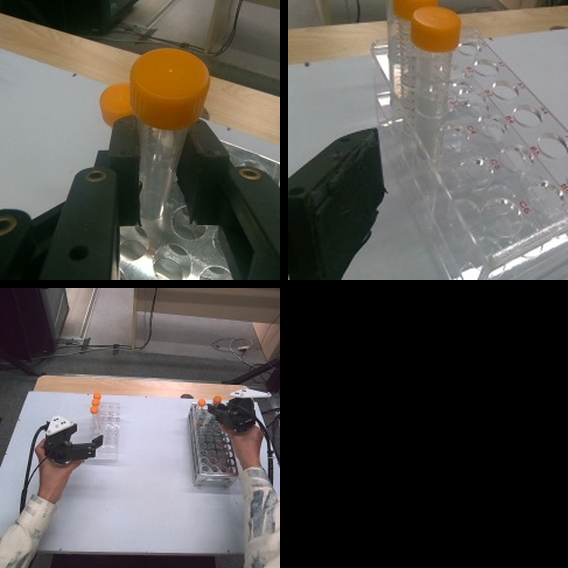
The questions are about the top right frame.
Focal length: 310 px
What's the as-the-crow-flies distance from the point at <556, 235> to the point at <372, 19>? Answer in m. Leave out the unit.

1.844

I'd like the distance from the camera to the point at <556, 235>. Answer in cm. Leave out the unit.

12.1

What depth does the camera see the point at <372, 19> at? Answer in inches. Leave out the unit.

70.1

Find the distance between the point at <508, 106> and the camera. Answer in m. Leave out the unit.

0.171

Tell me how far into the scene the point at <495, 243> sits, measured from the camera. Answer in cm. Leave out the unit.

11.5

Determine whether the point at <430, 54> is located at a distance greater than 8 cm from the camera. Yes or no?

yes

